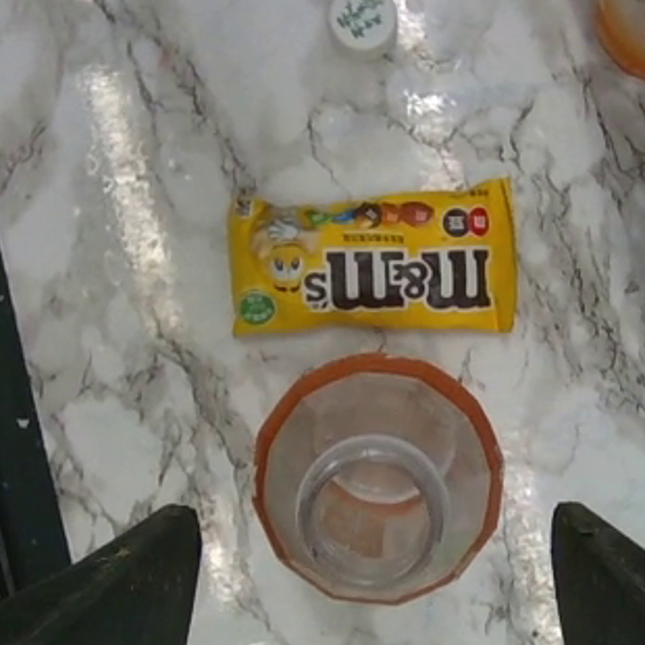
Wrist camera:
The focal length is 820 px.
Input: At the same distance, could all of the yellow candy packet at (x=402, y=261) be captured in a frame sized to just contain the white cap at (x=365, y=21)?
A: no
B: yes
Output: A
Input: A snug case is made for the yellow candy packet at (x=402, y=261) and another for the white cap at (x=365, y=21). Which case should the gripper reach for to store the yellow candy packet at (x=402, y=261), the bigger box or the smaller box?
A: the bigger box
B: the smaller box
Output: A
